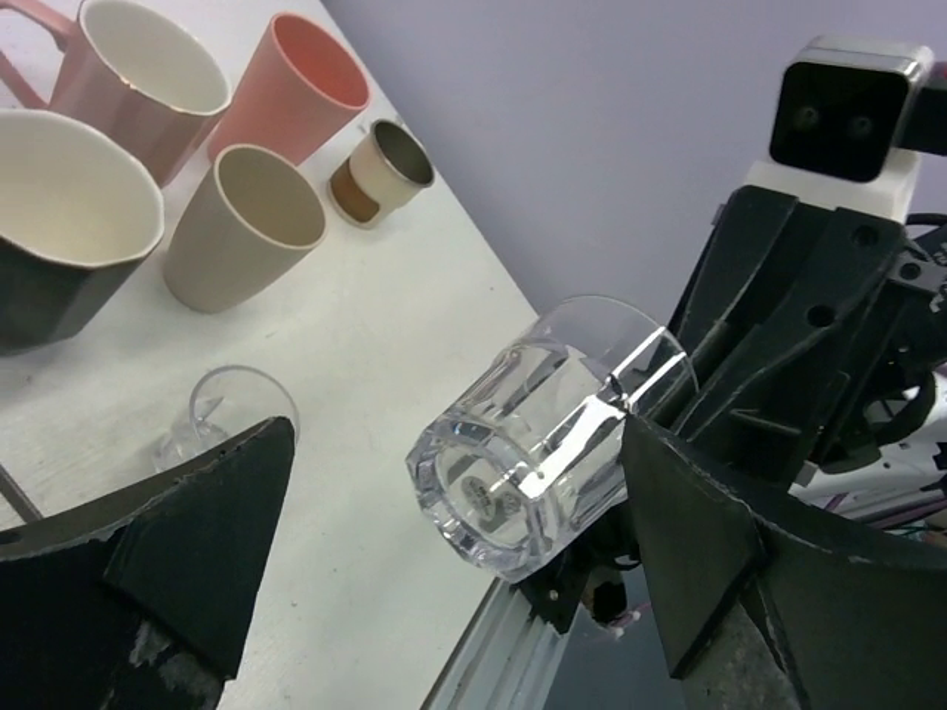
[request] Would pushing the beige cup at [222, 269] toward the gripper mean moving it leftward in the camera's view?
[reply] no
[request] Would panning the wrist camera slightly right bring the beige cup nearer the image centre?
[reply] no
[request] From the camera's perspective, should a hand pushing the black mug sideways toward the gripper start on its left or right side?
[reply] left
